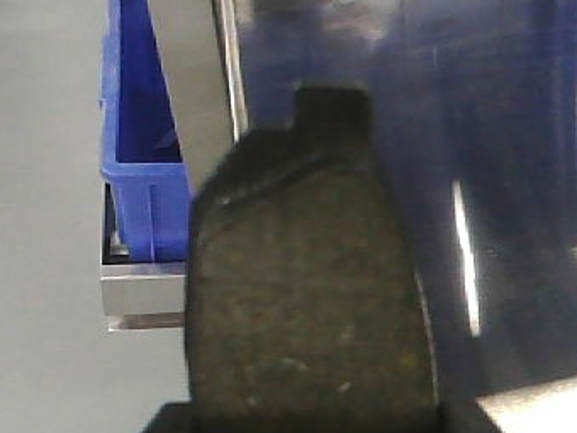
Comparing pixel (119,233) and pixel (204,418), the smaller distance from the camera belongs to pixel (204,418).
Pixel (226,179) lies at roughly 0.111 metres from the camera.
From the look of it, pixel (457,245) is 0.405 metres from the camera.
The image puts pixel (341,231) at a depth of 0.109 metres.
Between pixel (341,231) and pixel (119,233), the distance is 0.916 metres.
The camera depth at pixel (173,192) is 0.921 metres.
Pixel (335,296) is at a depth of 0.109 metres.
